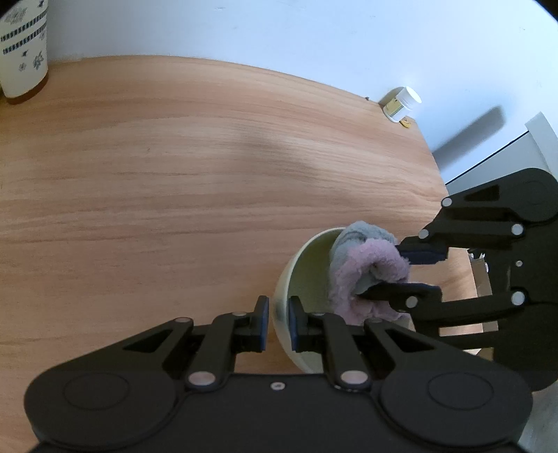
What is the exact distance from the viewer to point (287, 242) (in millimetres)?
247

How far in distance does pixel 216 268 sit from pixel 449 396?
0.626ft

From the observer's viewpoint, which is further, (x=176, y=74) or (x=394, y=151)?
(x=394, y=151)

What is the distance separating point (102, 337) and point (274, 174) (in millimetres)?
221

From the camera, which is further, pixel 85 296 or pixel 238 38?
pixel 238 38

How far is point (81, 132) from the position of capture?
7.39 inches

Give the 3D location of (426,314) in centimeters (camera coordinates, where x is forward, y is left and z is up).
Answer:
(13.6, -9.0, -4.6)

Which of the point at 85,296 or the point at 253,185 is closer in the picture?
the point at 85,296

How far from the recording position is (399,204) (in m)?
0.344

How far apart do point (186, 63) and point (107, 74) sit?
10.4 centimetres

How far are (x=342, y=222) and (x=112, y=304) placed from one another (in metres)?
0.241

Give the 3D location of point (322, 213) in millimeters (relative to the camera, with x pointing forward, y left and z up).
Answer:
(276, -46, 28)

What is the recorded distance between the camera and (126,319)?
0.546 ft

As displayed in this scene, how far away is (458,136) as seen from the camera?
0.553 metres

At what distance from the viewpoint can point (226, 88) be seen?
0.279 m

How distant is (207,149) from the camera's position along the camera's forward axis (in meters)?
0.242

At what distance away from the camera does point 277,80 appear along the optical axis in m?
0.323

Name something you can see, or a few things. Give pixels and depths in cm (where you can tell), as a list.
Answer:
- bowl (307,275): 18.5 cm
- wooden table (174,174): 22.0 cm
- patterned white cup (23,49)
- small white-capped bottle (401,105): 38.5 cm
- cloth (366,265)
